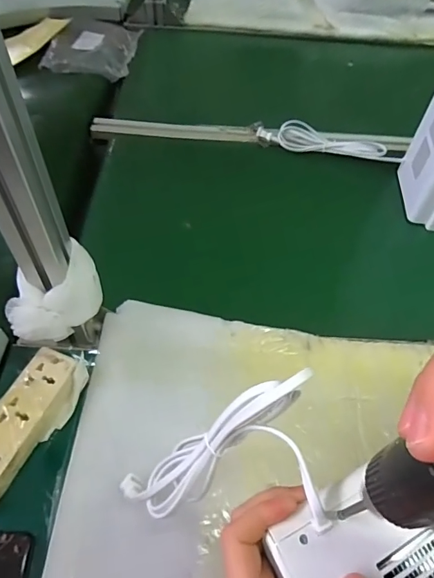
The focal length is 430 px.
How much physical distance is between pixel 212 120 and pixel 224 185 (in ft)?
1.605

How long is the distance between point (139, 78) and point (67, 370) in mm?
905

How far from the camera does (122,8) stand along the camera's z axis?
42.03 inches

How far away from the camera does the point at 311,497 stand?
10.17 inches

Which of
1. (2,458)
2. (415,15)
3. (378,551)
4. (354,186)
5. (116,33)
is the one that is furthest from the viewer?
(415,15)

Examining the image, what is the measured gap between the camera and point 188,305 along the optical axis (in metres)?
0.851

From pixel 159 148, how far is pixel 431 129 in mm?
459

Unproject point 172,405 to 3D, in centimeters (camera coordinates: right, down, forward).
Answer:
(-5.2, 13.4, 50.1)

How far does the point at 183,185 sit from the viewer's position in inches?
32.85

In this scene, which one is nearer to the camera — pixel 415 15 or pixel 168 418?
pixel 168 418

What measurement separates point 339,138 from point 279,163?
0.378 feet

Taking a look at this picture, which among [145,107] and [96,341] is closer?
[96,341]

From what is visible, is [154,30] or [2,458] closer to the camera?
[2,458]

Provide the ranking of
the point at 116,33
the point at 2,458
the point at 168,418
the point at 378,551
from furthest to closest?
the point at 116,33 → the point at 168,418 → the point at 2,458 → the point at 378,551

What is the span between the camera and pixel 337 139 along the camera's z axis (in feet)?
2.570

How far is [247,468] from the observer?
1.446 ft

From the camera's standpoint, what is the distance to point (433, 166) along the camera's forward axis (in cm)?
65.1

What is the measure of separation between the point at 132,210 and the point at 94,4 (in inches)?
23.50

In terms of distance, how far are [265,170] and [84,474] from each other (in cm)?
61.4

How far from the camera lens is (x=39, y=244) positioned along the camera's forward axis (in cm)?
37.9

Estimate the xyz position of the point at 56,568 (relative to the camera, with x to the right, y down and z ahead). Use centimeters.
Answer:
(-14.7, 25.6, 39.9)

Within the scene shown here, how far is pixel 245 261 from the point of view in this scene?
34.05 inches

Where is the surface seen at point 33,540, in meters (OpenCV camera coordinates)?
(-0.176, 0.240, 0.415)
